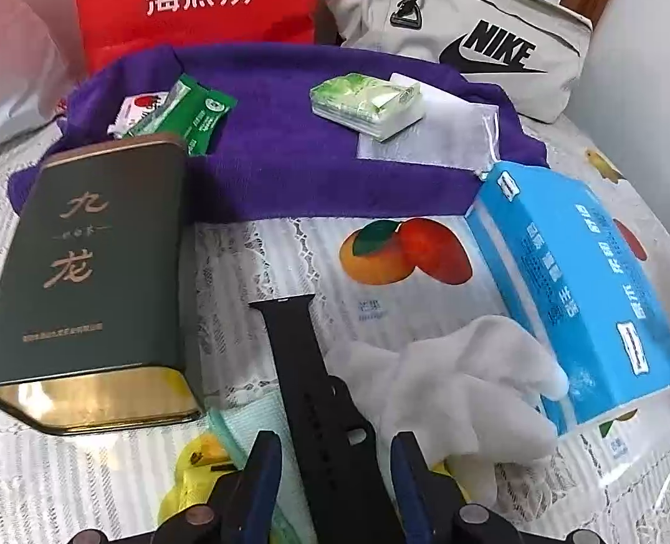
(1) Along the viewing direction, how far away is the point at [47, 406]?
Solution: 10.1 cm
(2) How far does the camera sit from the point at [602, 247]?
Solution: 17.7 cm
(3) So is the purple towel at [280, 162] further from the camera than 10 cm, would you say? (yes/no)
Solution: yes
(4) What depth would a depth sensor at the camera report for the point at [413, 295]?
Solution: 20.6 cm
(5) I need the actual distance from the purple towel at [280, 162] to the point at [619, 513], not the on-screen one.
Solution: 27.5 cm
